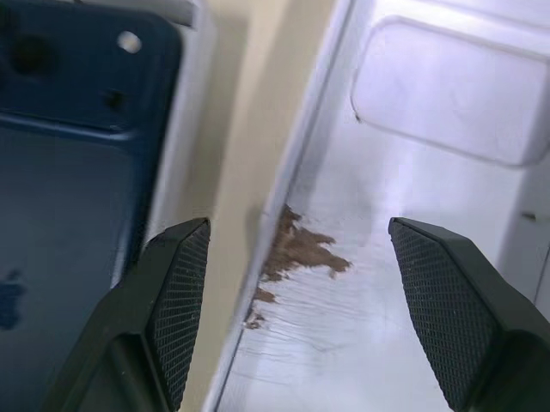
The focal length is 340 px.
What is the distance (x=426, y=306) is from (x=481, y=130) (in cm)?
7.1

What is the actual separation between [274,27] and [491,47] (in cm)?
7.7

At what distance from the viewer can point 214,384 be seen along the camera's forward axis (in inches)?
4.66

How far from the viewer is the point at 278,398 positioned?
119mm

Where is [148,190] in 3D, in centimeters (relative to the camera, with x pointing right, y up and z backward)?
(-3.7, 0.4, -10.2)

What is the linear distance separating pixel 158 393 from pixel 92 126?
7.7 centimetres

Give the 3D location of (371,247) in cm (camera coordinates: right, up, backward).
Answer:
(3.5, -1.5, -11.8)

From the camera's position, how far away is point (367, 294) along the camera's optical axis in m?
0.12

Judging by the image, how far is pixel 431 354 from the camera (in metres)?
0.08

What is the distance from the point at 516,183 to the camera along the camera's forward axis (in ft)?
0.38

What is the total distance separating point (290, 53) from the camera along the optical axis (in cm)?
12.3

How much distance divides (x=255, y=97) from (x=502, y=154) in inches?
3.48

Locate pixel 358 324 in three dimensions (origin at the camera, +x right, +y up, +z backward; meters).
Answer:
(0.031, -0.042, -0.118)

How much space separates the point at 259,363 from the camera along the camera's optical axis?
0.12 m

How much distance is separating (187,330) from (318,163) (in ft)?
0.23

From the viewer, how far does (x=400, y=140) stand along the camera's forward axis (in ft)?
0.39

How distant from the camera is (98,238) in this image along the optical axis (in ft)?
0.32

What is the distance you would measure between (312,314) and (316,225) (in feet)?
0.10
